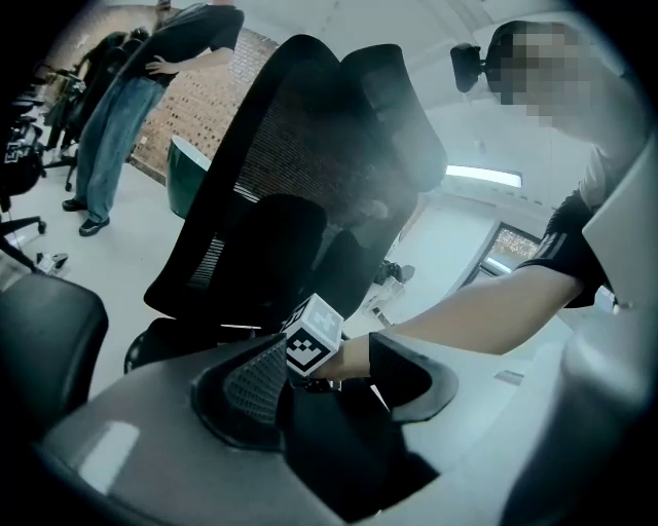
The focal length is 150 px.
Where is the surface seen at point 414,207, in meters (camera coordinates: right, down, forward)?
(0.275, -0.178, 0.451)

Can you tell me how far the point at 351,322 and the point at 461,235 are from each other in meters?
2.266

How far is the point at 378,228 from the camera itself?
0.393 metres

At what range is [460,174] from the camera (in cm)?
159.0

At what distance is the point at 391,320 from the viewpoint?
2.525 meters

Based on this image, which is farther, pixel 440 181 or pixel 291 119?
pixel 440 181

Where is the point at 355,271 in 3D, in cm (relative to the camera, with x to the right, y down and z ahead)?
(6.7, 2.6, 39.9)

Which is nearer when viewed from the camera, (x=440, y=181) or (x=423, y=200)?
(x=440, y=181)

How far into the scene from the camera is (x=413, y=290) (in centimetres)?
245.5

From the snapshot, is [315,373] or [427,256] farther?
[427,256]

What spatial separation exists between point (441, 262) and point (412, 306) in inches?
34.63

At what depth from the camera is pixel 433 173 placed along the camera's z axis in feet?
1.069

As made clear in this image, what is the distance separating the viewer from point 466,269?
6.255 ft

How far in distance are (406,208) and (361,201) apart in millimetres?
193

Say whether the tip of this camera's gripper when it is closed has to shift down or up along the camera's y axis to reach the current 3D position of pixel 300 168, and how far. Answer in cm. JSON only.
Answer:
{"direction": "up", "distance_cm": 20.3}

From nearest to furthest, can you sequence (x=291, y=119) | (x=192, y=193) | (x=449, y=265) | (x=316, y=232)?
1. (x=291, y=119)
2. (x=316, y=232)
3. (x=192, y=193)
4. (x=449, y=265)

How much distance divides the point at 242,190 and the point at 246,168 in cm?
3.0

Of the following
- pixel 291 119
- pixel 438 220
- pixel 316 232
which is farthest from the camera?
pixel 438 220

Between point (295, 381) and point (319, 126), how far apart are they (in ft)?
1.338

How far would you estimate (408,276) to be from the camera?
2586 millimetres

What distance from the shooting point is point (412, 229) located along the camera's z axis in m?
2.937

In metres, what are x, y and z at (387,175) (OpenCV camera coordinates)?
(0.138, -0.209, 0.334)

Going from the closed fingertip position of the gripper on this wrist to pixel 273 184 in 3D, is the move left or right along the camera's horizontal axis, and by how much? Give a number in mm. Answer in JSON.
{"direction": "left", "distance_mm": 92}

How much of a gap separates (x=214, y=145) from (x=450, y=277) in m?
3.786

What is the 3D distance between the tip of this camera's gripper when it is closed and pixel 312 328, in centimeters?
8.3

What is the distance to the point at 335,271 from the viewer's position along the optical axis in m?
0.366

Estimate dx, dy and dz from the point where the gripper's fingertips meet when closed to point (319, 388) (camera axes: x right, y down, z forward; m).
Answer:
(-0.025, 0.158, 0.105)
